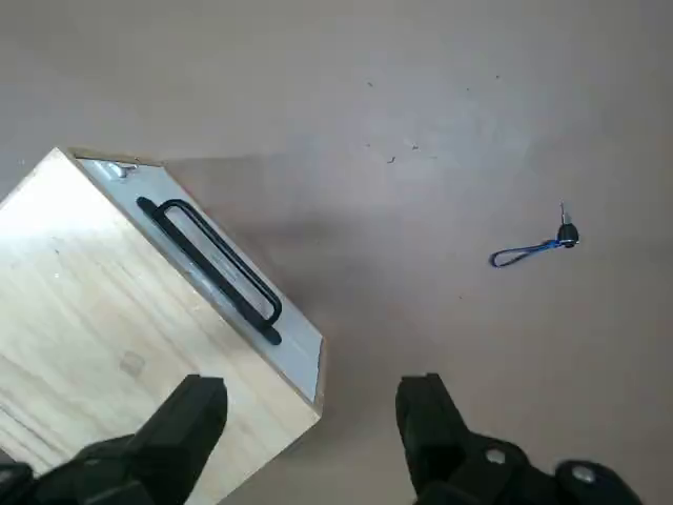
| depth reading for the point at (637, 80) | 53.3 cm |
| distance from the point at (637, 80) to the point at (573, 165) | 13.3 cm |
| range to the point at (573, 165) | 55.3 cm |
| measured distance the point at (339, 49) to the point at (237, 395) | 43.7 cm |
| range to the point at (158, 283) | 37.1 cm |
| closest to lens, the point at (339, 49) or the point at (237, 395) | The point at (237, 395) |
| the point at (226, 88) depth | 53.7 cm |
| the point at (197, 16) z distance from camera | 52.2 cm |
